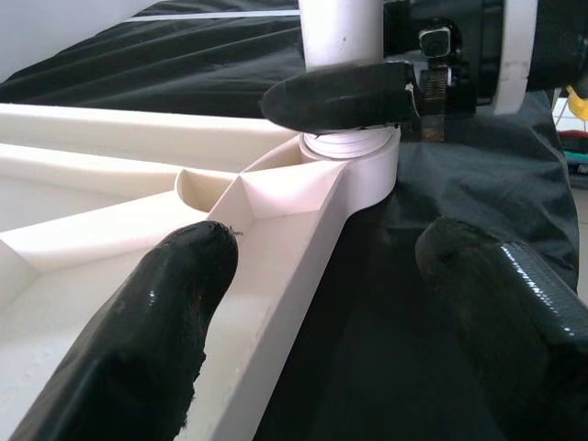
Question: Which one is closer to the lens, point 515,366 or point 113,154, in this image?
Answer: point 515,366

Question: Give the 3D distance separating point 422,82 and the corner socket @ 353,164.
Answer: Approximately 51 mm.

